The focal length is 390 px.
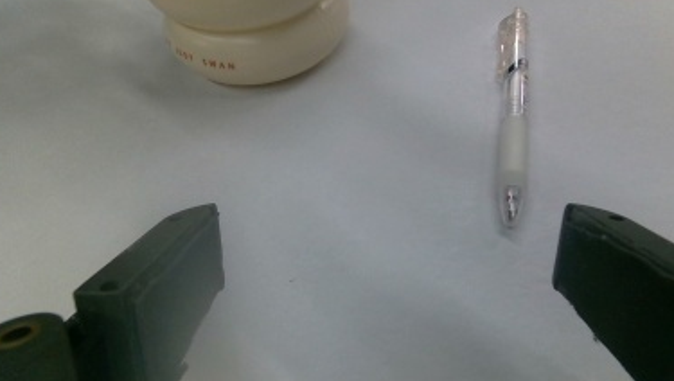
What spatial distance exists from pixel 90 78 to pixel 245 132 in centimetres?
11.3

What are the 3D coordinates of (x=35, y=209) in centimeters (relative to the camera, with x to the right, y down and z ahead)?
(-13.4, 0.8, 17.8)

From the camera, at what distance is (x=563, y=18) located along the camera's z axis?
0.223m

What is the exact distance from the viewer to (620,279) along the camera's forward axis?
0.070 metres

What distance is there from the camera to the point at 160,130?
20.0cm

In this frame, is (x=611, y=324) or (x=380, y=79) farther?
(x=380, y=79)

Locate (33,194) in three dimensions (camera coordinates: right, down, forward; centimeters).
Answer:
(-13.8, 0.2, 18.3)

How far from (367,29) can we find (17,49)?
0.226 metres

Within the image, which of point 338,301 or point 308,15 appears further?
point 308,15

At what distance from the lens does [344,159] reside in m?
0.177

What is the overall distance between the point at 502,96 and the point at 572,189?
0.059m

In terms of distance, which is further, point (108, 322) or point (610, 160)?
point (610, 160)

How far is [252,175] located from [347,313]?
7.7 cm

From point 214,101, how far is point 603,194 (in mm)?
187

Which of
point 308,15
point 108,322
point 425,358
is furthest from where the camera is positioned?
point 308,15

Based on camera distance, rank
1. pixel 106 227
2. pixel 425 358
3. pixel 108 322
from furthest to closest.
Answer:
1. pixel 106 227
2. pixel 425 358
3. pixel 108 322

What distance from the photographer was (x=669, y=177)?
6.04 inches

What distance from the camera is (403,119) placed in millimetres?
188

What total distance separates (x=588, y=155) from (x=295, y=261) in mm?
132

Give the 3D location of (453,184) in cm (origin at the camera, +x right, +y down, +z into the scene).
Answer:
(4.9, -0.3, 16.3)

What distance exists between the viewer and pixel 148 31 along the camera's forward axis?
259mm

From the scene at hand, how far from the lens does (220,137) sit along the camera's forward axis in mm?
193

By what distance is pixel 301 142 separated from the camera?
0.186 meters
